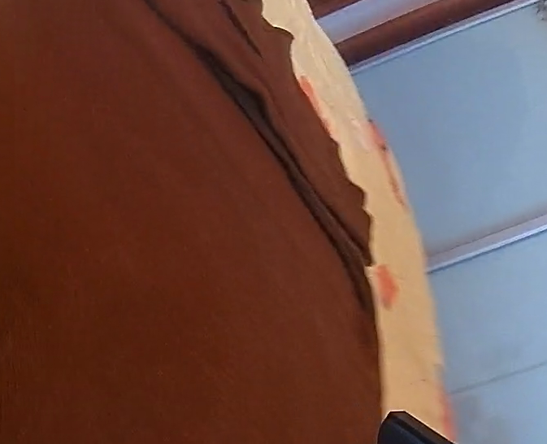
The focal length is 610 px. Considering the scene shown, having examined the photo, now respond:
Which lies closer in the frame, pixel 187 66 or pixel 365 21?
pixel 187 66

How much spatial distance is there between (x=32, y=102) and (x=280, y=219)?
8.65 inches

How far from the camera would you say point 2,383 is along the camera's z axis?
0.437ft

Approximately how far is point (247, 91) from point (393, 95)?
132.6cm

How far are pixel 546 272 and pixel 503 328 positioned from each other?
0.146m

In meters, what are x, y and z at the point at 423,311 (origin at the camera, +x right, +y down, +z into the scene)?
(0.218, 0.125, 0.853)

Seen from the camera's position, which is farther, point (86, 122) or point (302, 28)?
point (302, 28)

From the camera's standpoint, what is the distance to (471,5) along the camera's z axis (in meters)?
1.646

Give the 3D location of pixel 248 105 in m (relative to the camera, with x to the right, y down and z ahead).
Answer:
(-0.016, -0.077, 0.400)

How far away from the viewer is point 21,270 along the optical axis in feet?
0.517

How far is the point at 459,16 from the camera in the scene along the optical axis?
1665 mm

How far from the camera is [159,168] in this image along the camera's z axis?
258 mm

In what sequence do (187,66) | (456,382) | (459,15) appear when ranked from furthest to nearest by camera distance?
(459,15), (456,382), (187,66)

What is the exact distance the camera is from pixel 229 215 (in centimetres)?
31.1

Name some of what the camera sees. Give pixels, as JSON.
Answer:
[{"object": "brown sweater", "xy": [147, 237]}]

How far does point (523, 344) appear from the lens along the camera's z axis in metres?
1.075

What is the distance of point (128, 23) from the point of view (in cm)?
27.8

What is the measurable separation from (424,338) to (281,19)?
438 millimetres
